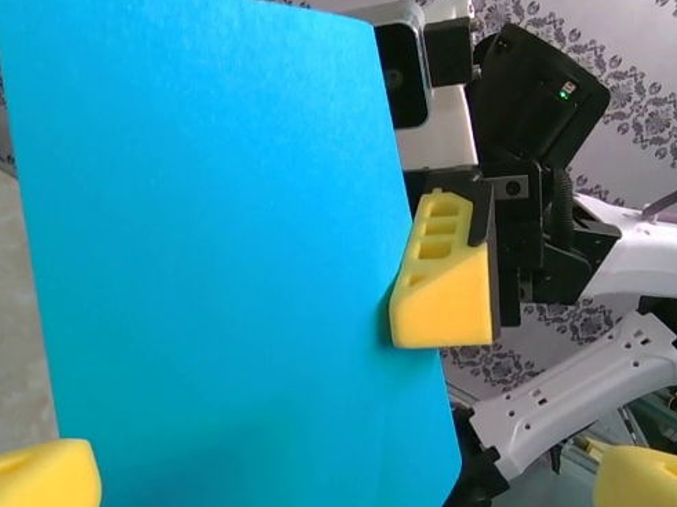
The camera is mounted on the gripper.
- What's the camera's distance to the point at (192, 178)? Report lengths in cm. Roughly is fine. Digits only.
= 12
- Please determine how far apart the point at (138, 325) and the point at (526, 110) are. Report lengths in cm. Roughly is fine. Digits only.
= 22
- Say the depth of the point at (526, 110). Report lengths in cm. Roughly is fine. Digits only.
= 27
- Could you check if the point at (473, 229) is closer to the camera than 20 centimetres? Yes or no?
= yes
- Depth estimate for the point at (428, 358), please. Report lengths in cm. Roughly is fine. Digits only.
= 17
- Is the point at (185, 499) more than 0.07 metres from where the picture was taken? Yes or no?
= yes
